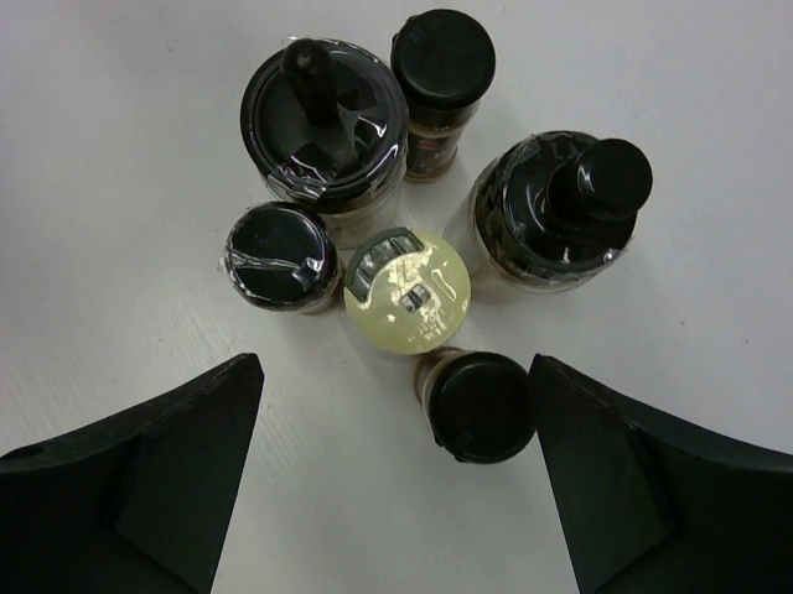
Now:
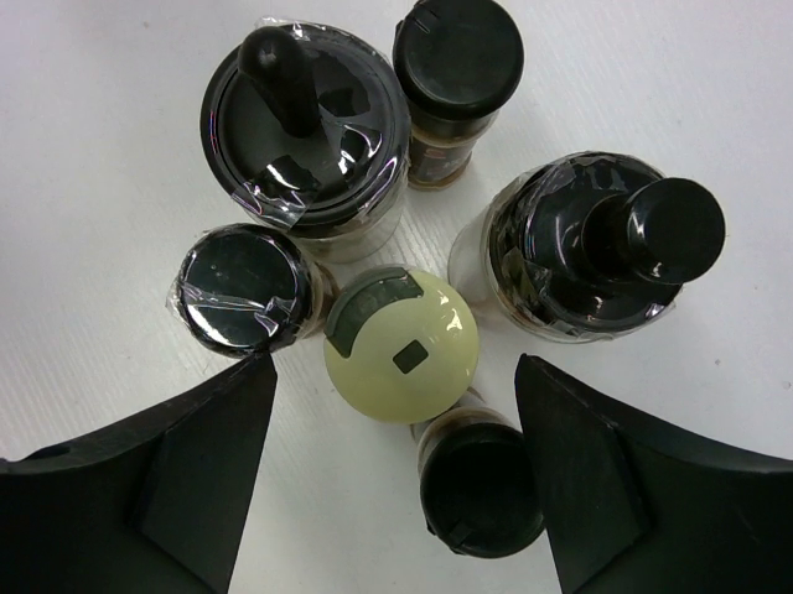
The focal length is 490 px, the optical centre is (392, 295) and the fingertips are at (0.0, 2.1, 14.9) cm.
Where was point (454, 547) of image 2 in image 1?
[457, 455]
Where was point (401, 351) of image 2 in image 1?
[407, 293]
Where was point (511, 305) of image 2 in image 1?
[496, 261]
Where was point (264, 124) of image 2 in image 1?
[292, 118]
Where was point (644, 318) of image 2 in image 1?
[603, 261]
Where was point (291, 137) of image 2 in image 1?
[314, 128]
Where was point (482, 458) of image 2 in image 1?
[479, 379]
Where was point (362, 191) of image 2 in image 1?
[373, 168]
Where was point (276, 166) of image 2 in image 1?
[303, 151]
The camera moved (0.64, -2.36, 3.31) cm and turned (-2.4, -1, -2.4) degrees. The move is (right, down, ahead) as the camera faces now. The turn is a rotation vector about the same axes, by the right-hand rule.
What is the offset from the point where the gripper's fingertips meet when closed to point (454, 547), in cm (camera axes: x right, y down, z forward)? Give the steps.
Match in image 1: (457, 455)
Lens distortion: small
With the camera's turn undone = (457, 455) rotated by (2.4, 1, 2.4) degrees = (459, 436)
Disparity in y = 436 − 547 = -111 px
Pixels from centre = 436 − 295 = 141 px
Depth = (focal length × move down − pixels from centre × move ahead) / disparity = (490 × (-2.36) − 141 × 3.31) / (-111) = (-1156.4 − 466.71) / (-111) = -1623.11 / (-111) = 14.6 cm
Right of the camera = (x − centre x) × depth / focal length = (454 − 392) × 14.6 / 490 = 1.8 cm
Down from the camera = (y − centre y) × depth / focal length = (547 − 295) × 14.6 / 490 = 7.5 cm
From the fingertips = (right, down, depth) − fingertips = (1.8, 7.5, 14.6) − (0.0, 2.1, 14.9) = (1.8, 5.4, -0.3) cm
Between the fingers? no
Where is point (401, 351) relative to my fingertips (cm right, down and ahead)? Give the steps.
Match in image 1: (407, 293)
Lens distortion: small
With the camera's turn undone = (407, 293) rotated by (2.4, 1, 2.4) degrees = (416, 273)
Disparity in y = 273 − 351 = -78 px
Pixels from centre = 273 − 295 = -22 px
Depth = (focal length × move down − pixels from centre × move ahead) / disparity = (490 × (-2.36) − (-22) × 3.31) / (-78) = (-1156.4 − (-72.82)) / (-78) = -1083.58 / (-78) = 13.9 cm
Right of the camera = (x − centre x) × depth / focal length = (401 − 392) × 13.9 / 490 = 0.3 cm
Down from the camera = (y − centre y) × depth / focal length = (351 − 295) × 13.9 / 490 = 1.6 cm
From the fingertips = (right, down, depth) − fingertips = (0.3, 1.6, 13.9) − (0.0, 2.1, 14.9) = (0.3, -0.5, -1.0) cm
Between the fingers? yes
